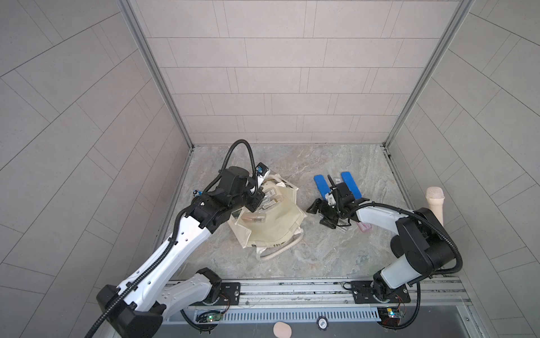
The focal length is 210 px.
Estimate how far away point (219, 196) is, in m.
0.52
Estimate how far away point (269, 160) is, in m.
1.14
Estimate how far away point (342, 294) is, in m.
0.74
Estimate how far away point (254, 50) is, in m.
0.85
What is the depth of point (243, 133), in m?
1.18
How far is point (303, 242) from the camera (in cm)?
85.6
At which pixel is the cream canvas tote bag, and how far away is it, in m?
(275, 228), 0.832 m
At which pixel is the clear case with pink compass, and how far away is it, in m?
(247, 217), 0.882 m
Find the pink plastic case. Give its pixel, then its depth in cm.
(363, 226), 88.1 cm
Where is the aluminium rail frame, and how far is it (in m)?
(327, 301), 0.725 m
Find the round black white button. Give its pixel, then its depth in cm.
(321, 322), 68.2 cm
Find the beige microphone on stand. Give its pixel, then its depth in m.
(435, 196), 0.640 m
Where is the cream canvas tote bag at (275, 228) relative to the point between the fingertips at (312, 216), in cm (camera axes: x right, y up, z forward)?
-15.8, -2.9, -6.9
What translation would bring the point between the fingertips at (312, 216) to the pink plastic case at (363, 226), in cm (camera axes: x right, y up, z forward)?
21.5, -3.8, -2.0
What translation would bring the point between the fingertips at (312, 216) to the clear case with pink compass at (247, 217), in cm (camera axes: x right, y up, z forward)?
-27.6, -0.1, -1.9
